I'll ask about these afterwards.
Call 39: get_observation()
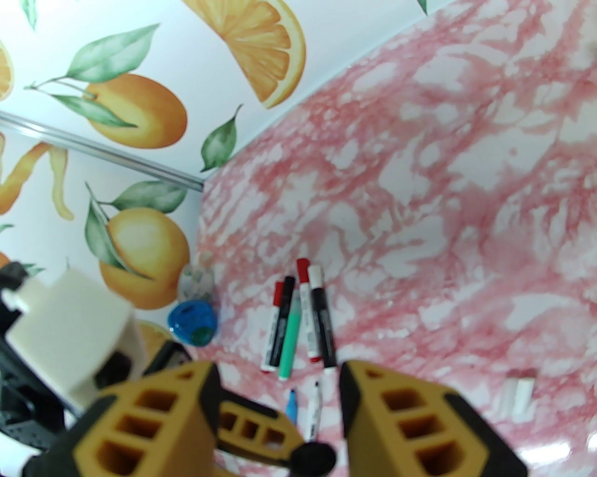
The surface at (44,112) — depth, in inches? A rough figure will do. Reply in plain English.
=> Around 22 inches.
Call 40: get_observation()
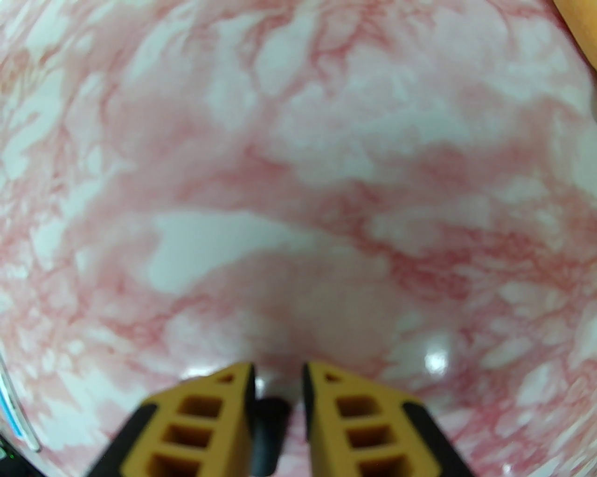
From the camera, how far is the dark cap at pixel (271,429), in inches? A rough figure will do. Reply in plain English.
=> 4 inches from the camera.
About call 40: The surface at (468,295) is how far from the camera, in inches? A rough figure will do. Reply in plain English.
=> Looks like 3 inches.
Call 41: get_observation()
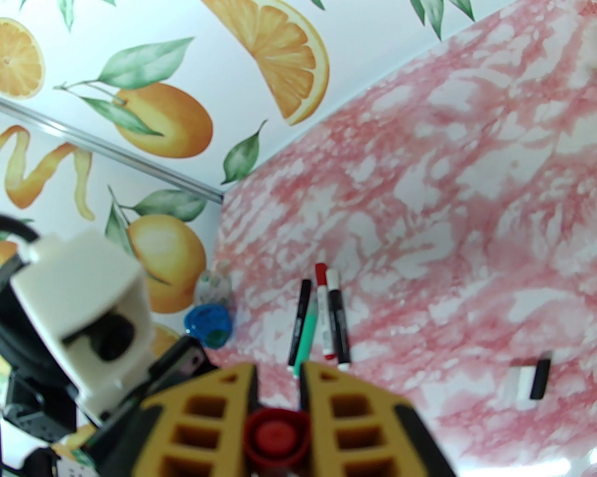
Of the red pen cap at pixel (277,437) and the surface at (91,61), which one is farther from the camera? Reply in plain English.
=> The surface at (91,61) is farther.
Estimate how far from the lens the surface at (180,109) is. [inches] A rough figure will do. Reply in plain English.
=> Looks like 25 inches.
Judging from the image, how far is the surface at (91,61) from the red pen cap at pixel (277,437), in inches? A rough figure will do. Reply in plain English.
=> About 28 inches apart.
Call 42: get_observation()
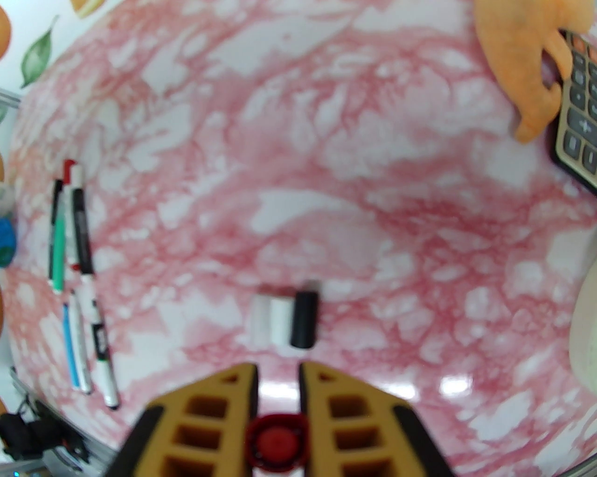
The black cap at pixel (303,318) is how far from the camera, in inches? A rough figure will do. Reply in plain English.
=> It's 8 inches away.
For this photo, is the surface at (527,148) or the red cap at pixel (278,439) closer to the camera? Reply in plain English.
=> That's the red cap at pixel (278,439).
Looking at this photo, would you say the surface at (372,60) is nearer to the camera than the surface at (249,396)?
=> nope
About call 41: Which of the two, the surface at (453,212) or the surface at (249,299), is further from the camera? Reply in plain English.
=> It would be the surface at (249,299).
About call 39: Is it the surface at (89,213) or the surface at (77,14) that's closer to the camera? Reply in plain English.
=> Pretty sure it's the surface at (77,14).
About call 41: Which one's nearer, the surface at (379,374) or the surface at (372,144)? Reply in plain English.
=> The surface at (379,374) is the nearer one.
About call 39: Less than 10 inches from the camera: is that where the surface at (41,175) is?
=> nope
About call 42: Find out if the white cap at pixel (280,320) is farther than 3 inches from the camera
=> yep
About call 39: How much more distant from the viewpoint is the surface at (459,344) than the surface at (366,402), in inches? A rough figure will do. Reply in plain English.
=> Depth difference is 7 inches.
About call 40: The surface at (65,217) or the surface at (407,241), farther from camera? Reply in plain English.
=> The surface at (65,217).
